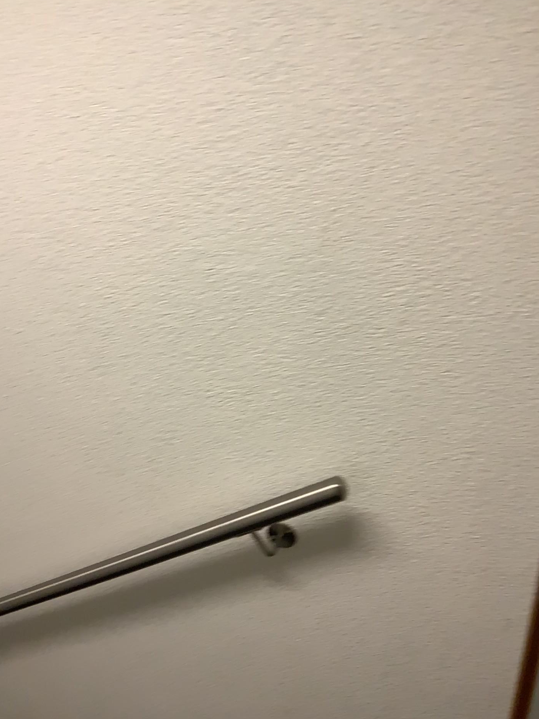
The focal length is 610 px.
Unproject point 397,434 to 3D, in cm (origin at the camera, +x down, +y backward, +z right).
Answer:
(13, -103, 21)

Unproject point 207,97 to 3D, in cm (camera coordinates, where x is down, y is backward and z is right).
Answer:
(-39, -90, -9)

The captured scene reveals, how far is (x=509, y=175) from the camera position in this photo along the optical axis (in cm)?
83

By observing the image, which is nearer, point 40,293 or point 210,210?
point 210,210

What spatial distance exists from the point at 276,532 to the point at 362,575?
180 mm

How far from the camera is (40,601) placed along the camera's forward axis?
149 centimetres

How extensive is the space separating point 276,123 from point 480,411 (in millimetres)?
542

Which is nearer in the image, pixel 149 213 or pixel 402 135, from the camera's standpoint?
pixel 402 135

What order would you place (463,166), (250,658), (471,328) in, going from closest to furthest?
(463,166), (471,328), (250,658)

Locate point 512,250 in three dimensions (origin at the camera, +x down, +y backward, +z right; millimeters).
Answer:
(-154, -862, 343)

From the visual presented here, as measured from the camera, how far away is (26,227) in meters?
1.09

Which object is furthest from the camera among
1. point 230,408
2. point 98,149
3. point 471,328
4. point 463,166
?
point 230,408

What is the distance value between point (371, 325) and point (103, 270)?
1.58 ft

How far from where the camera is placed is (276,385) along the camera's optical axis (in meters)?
1.07

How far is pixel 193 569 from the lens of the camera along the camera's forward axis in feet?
4.24

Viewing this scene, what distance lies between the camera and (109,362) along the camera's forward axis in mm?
1158

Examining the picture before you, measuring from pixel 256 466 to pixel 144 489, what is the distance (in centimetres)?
25

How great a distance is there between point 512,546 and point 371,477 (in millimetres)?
261

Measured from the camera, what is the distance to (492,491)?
40.2 inches

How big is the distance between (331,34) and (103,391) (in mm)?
733

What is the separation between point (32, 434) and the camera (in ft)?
4.18

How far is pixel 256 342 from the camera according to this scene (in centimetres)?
104

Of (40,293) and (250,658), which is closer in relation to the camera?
(40,293)
